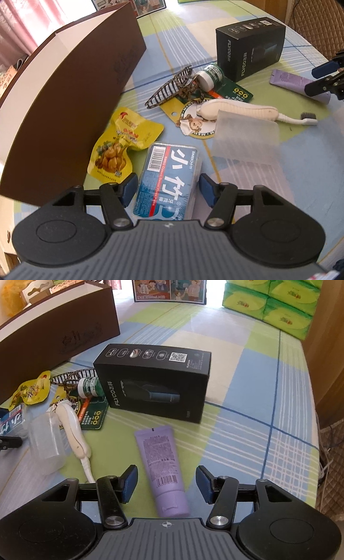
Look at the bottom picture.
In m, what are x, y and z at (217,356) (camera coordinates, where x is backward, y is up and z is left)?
(-0.300, 0.114, -0.081)

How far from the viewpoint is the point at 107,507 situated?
0.062 m

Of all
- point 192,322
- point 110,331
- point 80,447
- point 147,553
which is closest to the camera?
point 147,553

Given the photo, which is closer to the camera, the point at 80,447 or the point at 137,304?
the point at 80,447

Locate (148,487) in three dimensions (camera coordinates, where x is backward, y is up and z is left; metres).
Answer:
(-0.178, -0.071, 0.024)

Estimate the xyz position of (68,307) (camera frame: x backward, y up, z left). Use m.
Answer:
(-0.234, 0.205, 0.184)

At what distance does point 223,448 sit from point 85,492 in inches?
6.42

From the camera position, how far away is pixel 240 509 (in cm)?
15.7

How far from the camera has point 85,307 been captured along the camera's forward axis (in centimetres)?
25.5

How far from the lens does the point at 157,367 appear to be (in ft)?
0.553

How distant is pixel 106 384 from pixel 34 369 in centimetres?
21.8

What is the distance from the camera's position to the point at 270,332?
368 mm

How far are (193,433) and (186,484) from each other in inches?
2.50

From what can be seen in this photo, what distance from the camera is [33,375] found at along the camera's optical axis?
277 millimetres

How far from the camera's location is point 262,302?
35.9 cm

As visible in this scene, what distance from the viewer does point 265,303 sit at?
1.170ft

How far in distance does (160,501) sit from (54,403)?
236mm

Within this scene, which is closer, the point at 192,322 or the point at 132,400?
the point at 132,400

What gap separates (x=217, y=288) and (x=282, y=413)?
455 millimetres

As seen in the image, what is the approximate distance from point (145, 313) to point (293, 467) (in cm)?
47.4

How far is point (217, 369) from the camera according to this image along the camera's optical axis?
280mm

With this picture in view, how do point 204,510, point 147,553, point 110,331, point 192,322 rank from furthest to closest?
point 192,322 → point 110,331 → point 204,510 → point 147,553

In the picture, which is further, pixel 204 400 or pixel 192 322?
pixel 192 322
